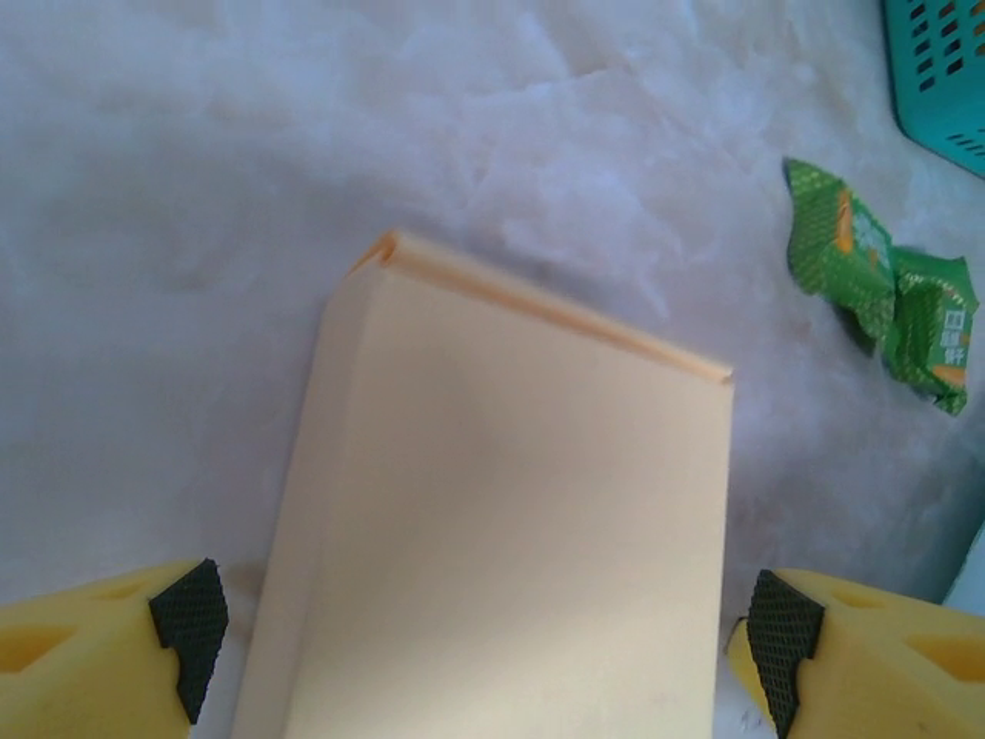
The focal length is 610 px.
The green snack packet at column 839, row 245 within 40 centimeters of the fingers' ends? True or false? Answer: True
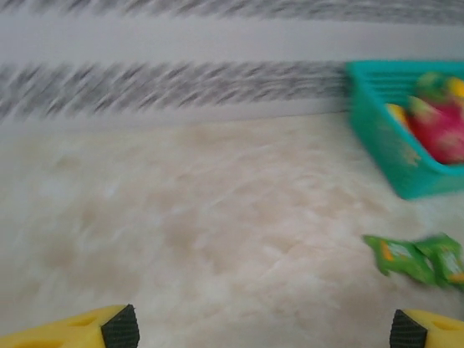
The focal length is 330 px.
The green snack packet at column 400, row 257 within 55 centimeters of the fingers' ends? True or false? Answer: True
